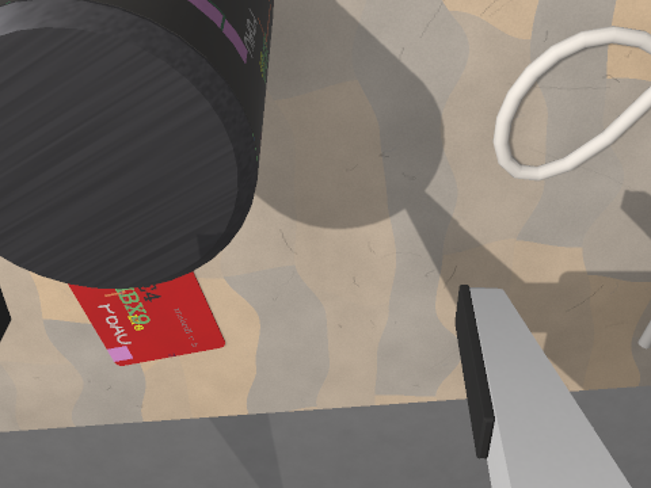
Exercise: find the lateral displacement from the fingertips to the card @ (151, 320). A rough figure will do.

Left 7 centimetres

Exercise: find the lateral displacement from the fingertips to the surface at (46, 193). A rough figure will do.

Left 5 centimetres

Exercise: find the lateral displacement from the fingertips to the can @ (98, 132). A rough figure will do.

Left 3 centimetres

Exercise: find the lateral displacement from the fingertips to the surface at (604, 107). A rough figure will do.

Right 11 centimetres

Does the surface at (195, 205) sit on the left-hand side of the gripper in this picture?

Yep

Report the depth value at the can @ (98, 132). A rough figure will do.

16 centimetres

